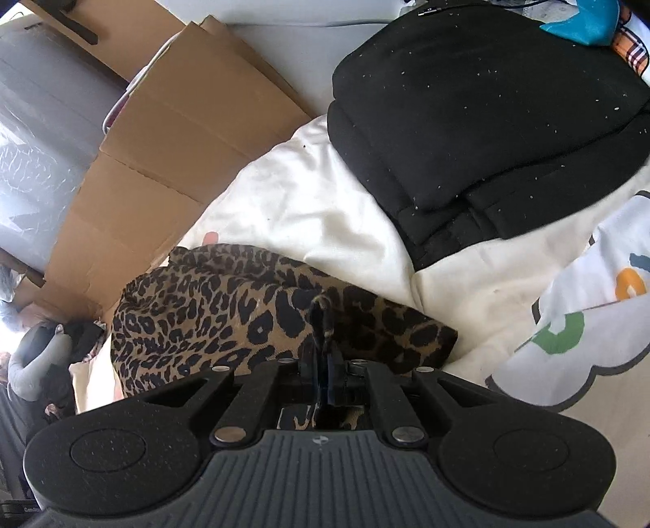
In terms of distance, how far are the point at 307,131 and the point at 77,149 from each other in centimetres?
46.6

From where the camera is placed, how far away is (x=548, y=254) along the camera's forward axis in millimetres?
130

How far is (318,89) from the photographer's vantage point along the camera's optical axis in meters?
0.342

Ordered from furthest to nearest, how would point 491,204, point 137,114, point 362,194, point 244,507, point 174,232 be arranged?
1. point 174,232
2. point 137,114
3. point 362,194
4. point 491,204
5. point 244,507

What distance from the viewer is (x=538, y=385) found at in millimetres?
101

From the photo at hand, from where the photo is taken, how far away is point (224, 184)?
43.3cm

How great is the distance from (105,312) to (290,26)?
31.72 inches

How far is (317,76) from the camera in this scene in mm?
327

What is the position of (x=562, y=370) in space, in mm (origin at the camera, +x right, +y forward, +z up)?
(104, 96, -41)

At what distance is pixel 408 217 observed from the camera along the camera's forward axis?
7.14 inches

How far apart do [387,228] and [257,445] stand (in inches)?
6.58

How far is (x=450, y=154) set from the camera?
0.522 ft

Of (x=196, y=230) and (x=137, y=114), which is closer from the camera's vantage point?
(x=137, y=114)

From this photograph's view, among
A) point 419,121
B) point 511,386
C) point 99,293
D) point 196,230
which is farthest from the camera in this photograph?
point 99,293

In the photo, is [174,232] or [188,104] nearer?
[188,104]

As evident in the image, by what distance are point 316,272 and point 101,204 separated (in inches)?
17.73

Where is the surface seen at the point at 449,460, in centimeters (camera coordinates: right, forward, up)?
(2.4, 4.5, -3.5)

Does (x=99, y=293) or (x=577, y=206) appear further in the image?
(x=99, y=293)

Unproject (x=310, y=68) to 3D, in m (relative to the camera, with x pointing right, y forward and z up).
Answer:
(-0.015, 0.316, 0.262)

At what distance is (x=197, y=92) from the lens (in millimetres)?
293

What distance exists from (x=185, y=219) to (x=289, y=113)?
0.836 ft

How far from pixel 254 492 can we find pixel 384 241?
174mm

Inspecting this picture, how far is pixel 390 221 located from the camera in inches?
7.74
